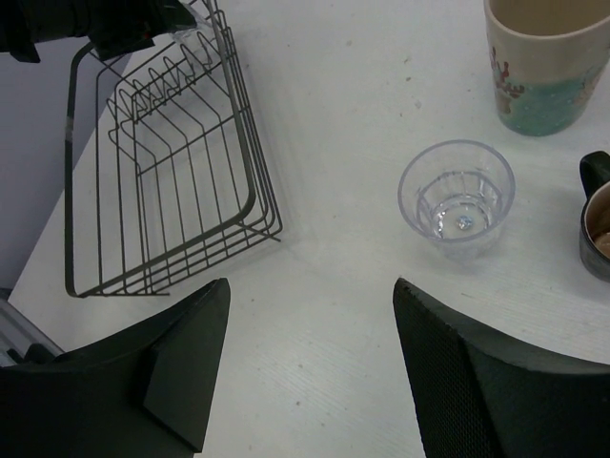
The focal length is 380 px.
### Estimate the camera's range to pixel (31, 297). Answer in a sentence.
The depth of pixel (31, 297) is 619 mm.

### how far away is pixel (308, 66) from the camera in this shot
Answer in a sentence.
In this image, the depth of pixel (308, 66) is roughly 501 mm.

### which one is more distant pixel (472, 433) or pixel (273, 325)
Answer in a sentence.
Out of pixel (472, 433) and pixel (273, 325), the one further from the camera is pixel (273, 325).

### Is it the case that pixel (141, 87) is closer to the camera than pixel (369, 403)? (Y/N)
N

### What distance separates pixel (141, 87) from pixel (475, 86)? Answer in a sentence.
Going straight from pixel (141, 87) to pixel (475, 86) covers 562 mm.

